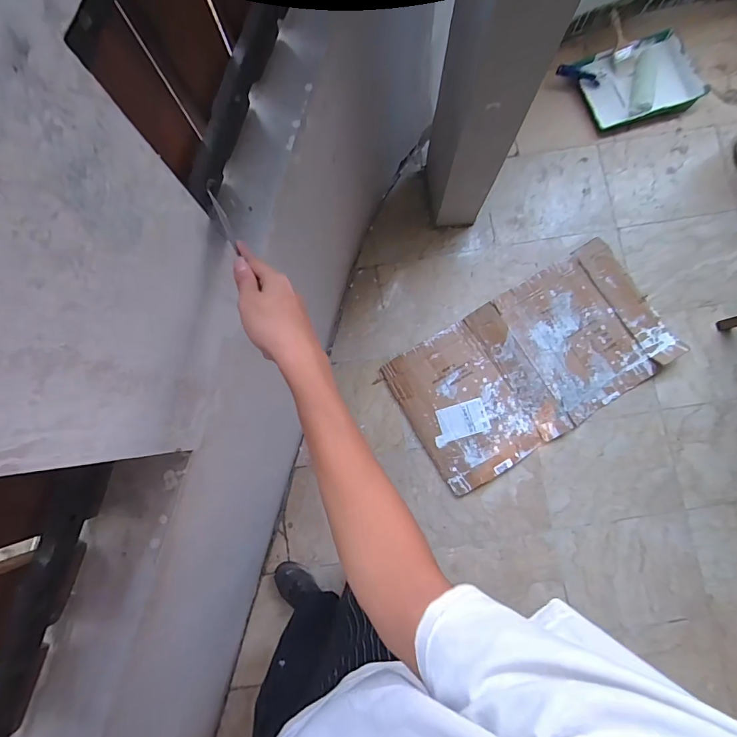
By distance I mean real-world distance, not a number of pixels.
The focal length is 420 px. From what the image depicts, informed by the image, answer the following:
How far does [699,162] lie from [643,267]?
0.403m

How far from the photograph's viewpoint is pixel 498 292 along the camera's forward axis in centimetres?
134.8

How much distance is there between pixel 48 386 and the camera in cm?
28.9

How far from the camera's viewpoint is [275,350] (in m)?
0.361

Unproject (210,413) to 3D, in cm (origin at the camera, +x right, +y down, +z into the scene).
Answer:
(-21.4, 6.1, 56.7)

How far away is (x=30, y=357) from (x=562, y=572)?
140.9 centimetres

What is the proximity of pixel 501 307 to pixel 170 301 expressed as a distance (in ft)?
3.675

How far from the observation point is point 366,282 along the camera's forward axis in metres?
1.381

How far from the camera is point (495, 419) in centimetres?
129.7

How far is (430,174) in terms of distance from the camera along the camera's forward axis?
4.424 feet

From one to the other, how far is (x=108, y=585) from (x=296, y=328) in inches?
17.14

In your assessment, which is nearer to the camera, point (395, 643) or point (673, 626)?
point (395, 643)

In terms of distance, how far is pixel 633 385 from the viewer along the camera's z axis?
131.8 centimetres

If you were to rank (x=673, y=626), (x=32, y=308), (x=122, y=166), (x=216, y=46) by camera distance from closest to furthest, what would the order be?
1. (x=32, y=308)
2. (x=122, y=166)
3. (x=216, y=46)
4. (x=673, y=626)

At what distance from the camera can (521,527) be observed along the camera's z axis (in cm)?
127.4

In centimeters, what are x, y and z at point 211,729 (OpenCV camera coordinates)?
(-44.6, 102.6, 118.6)

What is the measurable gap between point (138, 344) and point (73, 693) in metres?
0.475

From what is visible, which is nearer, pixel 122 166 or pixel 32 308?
pixel 32 308

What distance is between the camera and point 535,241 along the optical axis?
1382 mm

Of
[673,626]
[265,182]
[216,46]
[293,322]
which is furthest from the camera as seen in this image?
[673,626]

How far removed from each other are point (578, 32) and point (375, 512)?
70.92 inches

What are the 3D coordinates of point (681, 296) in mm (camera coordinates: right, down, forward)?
(1005, -230, 1340)

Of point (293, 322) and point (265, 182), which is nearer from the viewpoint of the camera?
point (293, 322)
